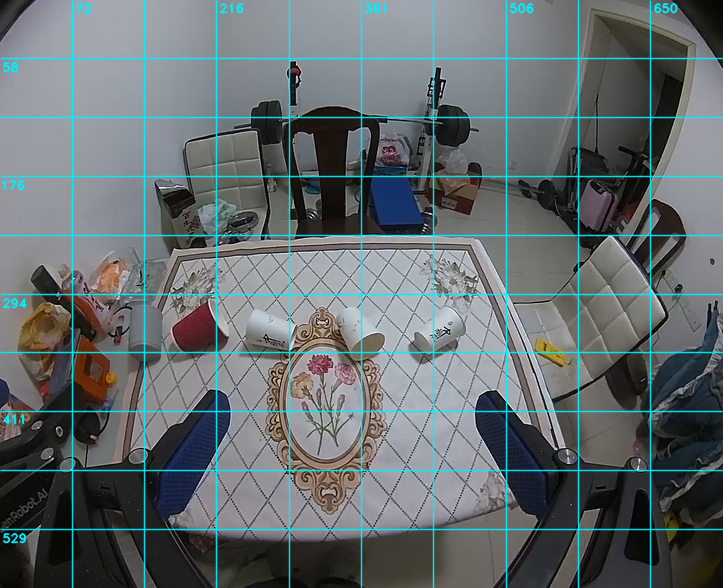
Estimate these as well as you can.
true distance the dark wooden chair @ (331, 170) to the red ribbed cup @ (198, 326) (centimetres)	97.8
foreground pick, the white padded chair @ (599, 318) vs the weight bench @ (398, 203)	white padded chair
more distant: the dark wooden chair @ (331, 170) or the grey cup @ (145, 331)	dark wooden chair
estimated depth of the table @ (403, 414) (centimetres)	50.3
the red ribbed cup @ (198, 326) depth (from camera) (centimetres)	51.8
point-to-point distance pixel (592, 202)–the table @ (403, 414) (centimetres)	275.0
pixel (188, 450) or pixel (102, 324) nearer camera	pixel (188, 450)
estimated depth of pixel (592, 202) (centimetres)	199.2
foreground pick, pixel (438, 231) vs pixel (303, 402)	pixel (303, 402)
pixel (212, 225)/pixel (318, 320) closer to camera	pixel (318, 320)
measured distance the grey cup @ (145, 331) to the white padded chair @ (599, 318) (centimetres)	140.3
